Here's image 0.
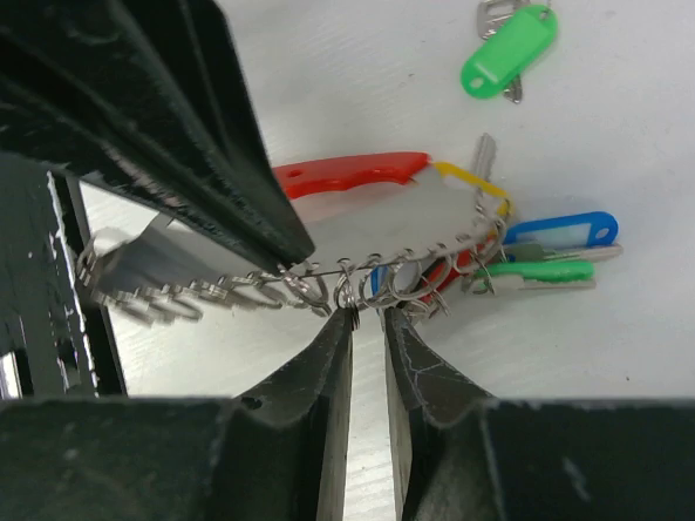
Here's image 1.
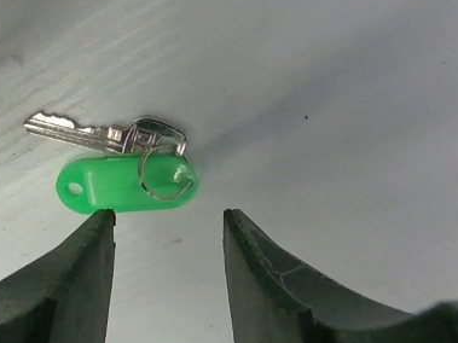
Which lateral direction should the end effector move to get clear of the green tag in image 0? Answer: left
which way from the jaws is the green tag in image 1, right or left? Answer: left
